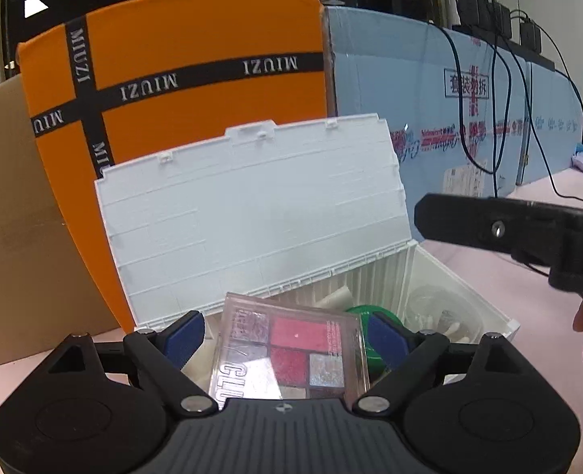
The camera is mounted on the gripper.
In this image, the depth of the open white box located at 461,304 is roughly 178mm.
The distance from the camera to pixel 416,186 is 334mm.
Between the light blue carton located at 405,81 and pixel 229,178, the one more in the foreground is pixel 229,178.
